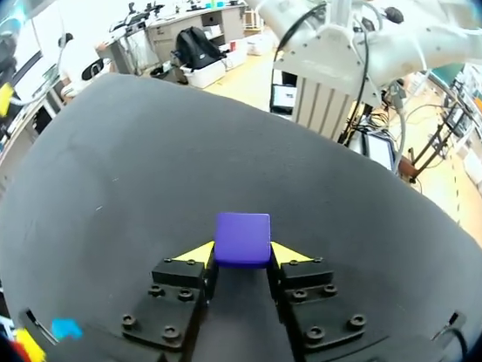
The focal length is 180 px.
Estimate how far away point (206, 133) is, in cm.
19.8
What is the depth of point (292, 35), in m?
0.334
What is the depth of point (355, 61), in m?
0.278
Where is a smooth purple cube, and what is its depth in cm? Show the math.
Location: (242, 239)
Edge pixels: (214, 240), (270, 240)
Span in pixels = 270 - 214 = 56 px
True span ~ 3.0 cm
Distance = focal length * true span / span in pixels = 180 * 3.0 / 56 = 9.6 cm
